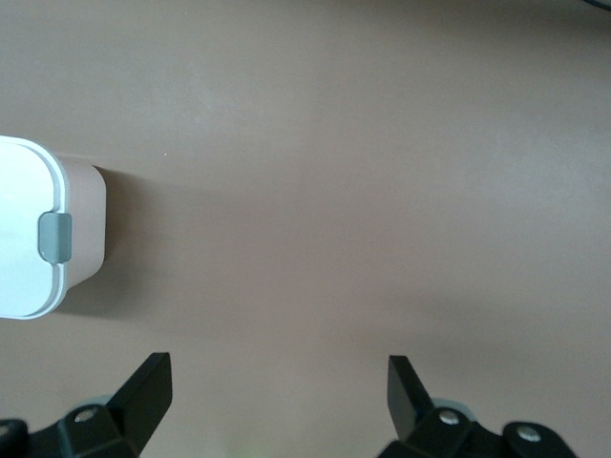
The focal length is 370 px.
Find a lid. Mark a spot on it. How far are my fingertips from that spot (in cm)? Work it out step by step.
Where the fingertips would meet: pixel (283, 364), depth ~ 16.4 cm
Lid: pixel (34, 218), depth ~ 45.8 cm
Forward = object depth - fingertip depth = 45.8 - 16.4 = 29.4 cm
Right of the fingertips ~ -33.1 cm
Down from the fingertips ~ -7.4 cm
Straight-line distance = sqrt(forward**2 + right**2 + down**2) = sqrt(29.4**2 + (-33.1)**2 + (-7.4)**2) = 44.9 cm
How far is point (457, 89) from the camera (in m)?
0.57
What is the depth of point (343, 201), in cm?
59.6
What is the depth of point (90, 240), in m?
0.55
